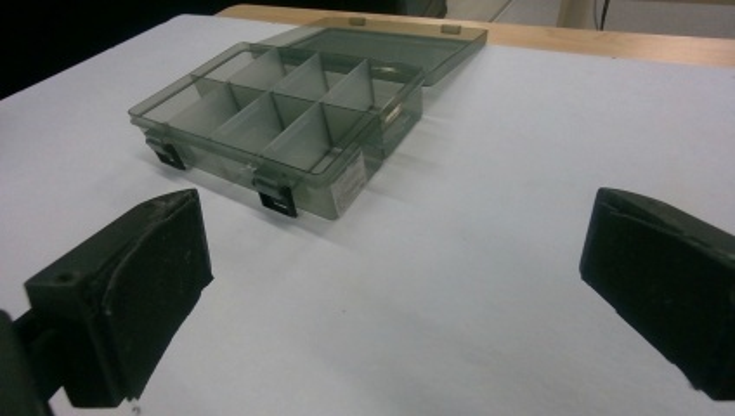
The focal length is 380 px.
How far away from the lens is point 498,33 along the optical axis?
42.3 centimetres

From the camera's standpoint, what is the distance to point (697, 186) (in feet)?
0.711

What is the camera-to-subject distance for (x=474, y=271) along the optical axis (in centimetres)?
20.0

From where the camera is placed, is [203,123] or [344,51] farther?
[344,51]

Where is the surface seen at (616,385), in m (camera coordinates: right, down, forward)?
(0.102, 0.073, 0.154)

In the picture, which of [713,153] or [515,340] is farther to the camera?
[713,153]

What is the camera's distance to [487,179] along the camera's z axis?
0.806 feet

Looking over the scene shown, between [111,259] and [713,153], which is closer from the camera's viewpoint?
[111,259]

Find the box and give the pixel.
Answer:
[279,122]

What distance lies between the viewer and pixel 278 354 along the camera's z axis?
0.183 metres

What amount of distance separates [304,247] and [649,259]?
0.586 ft

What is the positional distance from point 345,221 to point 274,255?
4.8 cm

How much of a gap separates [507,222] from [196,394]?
0.185 meters

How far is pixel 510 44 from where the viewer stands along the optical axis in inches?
15.70

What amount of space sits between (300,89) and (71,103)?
30.4cm

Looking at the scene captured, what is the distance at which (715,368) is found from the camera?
62 millimetres

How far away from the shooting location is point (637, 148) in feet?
0.804

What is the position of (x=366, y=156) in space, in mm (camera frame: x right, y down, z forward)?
(0, -33, 243)
